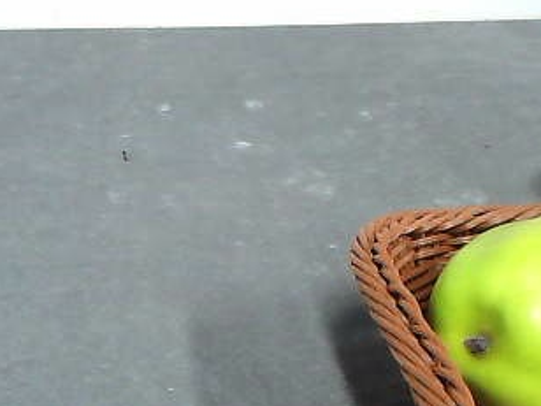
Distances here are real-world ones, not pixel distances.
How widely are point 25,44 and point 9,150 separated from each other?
0.225m

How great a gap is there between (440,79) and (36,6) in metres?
0.359

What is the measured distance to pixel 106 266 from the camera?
0.396m

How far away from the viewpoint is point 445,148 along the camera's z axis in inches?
21.33

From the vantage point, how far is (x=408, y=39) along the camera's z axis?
0.754m

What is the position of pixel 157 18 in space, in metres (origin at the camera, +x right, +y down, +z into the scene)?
(-0.105, -0.168, 0.753)

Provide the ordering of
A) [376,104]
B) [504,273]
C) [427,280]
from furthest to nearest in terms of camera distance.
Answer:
[376,104] > [427,280] > [504,273]

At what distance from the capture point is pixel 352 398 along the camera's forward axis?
317 mm

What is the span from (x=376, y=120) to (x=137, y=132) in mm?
169

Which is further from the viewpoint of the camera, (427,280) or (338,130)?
(338,130)

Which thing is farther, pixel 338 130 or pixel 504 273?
pixel 338 130

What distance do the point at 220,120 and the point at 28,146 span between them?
0.134 meters

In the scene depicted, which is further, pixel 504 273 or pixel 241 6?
pixel 241 6

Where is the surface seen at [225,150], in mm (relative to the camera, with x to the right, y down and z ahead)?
(-29, -34, 524)

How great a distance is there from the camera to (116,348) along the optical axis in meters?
0.337

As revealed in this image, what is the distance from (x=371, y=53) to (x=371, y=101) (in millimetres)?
114

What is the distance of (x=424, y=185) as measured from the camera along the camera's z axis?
19.38 inches

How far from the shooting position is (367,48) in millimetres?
728

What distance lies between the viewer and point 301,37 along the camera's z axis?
29.47 inches

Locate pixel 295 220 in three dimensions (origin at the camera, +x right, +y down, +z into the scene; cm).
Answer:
(1.4, 1.0, 44.6)

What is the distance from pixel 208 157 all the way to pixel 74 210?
0.342 ft

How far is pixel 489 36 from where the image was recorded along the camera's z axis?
30.44 inches

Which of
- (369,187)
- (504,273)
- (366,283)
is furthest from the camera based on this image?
(369,187)
